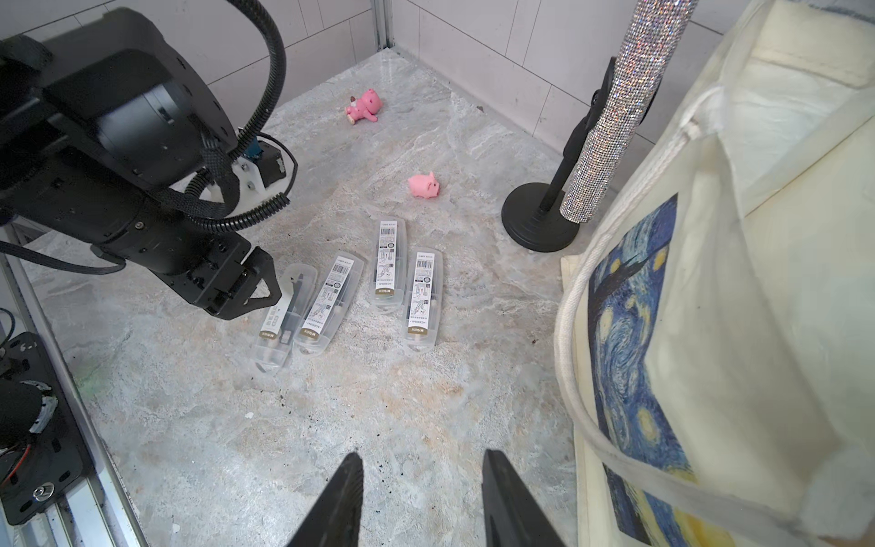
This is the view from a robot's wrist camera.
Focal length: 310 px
Camera view: the black round stand at [542, 230] left or right of the gripper?
A) left
B) right
B) right
What's the camera depth reading for the black round stand at [542, 230]?
A) 17.3 in
B) 45.4 in
C) 28.0 in
A) 17.3 in
Looking at the image, does the canvas bag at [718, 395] sit to the right of the end effector?
A) Yes
B) No
A) Yes
